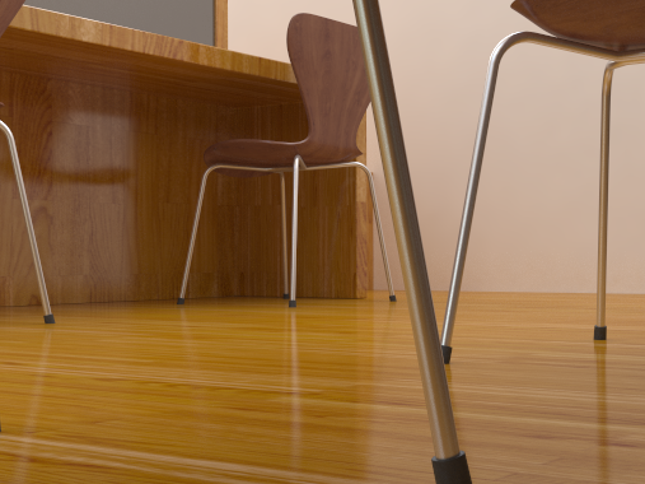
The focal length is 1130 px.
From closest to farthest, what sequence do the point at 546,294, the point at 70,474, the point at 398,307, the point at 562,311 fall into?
the point at 70,474, the point at 562,311, the point at 398,307, the point at 546,294

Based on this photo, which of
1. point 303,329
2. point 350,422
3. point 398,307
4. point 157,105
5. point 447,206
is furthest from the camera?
point 447,206

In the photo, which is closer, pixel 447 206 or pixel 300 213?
pixel 300 213

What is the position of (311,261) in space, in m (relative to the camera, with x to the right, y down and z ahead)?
(-0.03, 0.06, 3.20)

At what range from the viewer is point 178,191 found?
3.20m

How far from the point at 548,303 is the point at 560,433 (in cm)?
204

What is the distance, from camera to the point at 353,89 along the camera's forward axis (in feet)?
9.24

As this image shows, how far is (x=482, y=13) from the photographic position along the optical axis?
3.74 metres

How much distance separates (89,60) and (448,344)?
1.62 m

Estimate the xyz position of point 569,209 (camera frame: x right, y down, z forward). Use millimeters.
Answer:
(783, -103, 3536)

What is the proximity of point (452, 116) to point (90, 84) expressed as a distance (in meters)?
1.34

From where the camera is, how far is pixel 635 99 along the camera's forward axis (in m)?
3.40

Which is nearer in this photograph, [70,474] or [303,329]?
[70,474]

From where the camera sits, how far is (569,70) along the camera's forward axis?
139 inches

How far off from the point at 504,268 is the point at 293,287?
1.26 m

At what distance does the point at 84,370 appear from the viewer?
3.84 feet

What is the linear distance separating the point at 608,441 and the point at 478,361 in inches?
21.3

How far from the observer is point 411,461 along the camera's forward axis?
0.62m

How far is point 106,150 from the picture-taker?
118 inches

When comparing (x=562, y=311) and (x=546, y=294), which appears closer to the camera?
(x=562, y=311)

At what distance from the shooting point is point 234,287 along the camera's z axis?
3376mm

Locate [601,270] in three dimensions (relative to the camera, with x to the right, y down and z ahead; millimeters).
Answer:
(376, 39, 1498)

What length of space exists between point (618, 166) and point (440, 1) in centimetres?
88
